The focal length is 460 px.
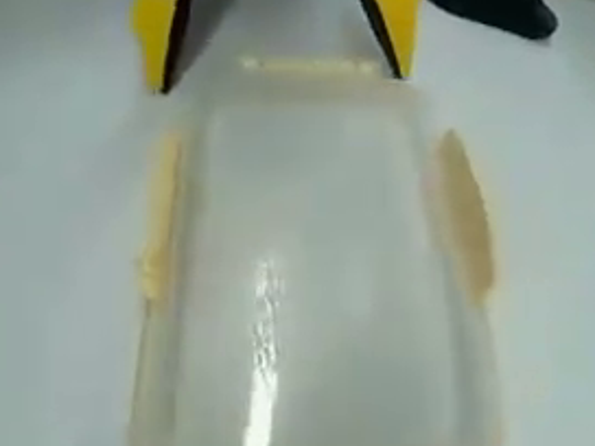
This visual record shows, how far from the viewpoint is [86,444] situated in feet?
0.39

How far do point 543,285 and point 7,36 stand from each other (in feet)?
1.14

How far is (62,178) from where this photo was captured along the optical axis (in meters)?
0.18

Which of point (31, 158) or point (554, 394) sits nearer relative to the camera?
point (554, 394)

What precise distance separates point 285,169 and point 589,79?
242 millimetres

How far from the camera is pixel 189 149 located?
0.19 meters

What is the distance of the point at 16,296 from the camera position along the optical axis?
0.474 feet

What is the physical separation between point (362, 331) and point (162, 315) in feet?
0.22

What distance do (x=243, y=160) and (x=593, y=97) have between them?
0.24m

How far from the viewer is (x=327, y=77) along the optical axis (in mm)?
226

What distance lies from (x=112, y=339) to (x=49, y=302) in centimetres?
3.0

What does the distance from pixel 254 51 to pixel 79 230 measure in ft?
0.45

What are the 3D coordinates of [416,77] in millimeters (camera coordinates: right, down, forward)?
(65, -80, 236)

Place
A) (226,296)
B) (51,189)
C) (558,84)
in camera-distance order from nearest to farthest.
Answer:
(226,296) → (51,189) → (558,84)

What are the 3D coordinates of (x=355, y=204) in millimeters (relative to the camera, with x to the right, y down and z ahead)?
(23, -7, 178)

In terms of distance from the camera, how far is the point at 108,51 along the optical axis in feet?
0.78

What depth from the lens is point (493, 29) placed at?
0.29 meters

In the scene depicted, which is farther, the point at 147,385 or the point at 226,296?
the point at 226,296

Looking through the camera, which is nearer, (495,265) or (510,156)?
(495,265)

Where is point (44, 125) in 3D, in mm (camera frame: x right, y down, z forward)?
(-122, -51, 198)

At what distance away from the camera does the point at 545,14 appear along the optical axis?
27.6 centimetres

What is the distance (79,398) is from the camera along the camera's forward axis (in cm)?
12.6

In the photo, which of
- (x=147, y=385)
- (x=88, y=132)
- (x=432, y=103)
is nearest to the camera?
(x=147, y=385)
